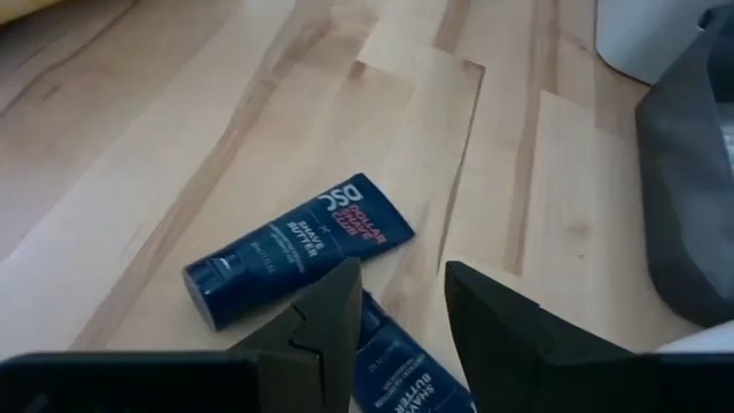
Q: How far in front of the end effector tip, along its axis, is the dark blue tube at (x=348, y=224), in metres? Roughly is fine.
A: 0.06 metres.
